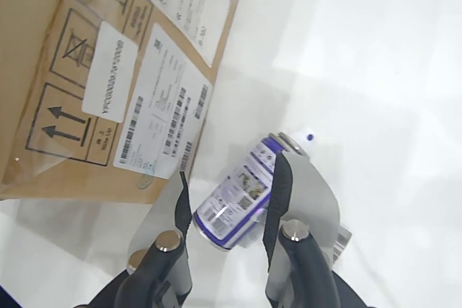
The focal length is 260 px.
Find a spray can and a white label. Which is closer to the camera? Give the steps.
Spray can: at (230, 212), depth ≈ 19.4 cm
White label: at (109, 77), depth ≈ 15.2 cm
Depths: 15.2 < 19.4
Closer: white label
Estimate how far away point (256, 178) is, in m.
0.191
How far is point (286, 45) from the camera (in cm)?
24.7
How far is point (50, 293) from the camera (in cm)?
29.9
